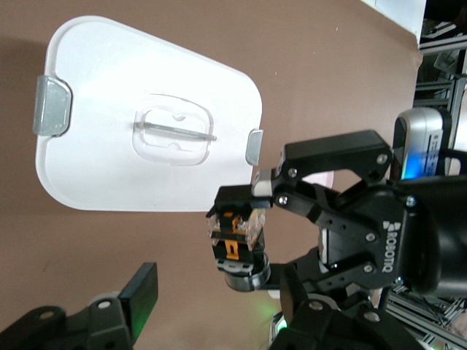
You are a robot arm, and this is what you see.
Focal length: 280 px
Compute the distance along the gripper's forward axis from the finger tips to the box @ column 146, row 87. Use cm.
22.4
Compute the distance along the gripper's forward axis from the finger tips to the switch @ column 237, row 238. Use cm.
4.0
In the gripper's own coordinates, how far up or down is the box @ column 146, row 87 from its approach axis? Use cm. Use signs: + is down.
-16.4
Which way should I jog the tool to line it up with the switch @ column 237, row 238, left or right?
right
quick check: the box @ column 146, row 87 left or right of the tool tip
left
